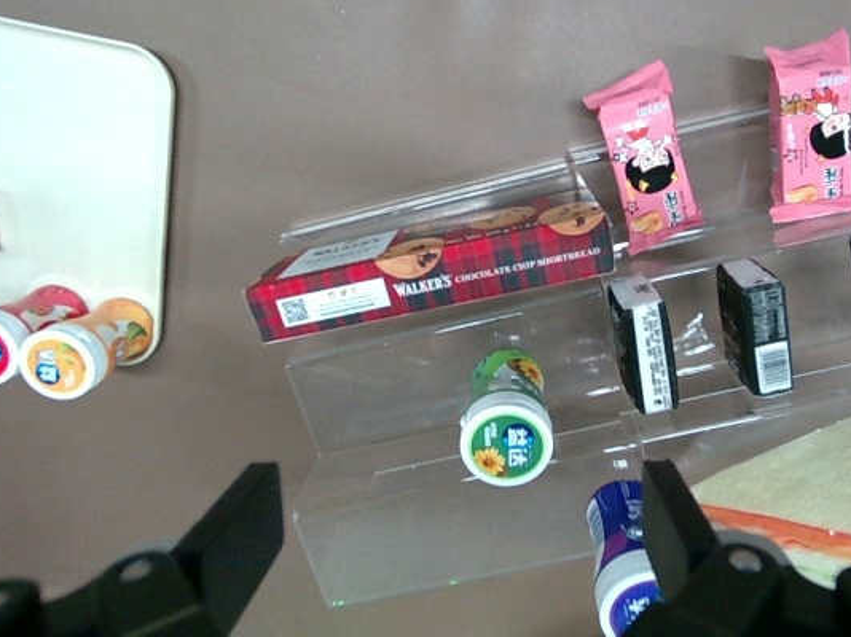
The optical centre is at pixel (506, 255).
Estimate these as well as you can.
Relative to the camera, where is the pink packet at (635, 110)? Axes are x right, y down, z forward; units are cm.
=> (8.6, -9.7, 41.1)
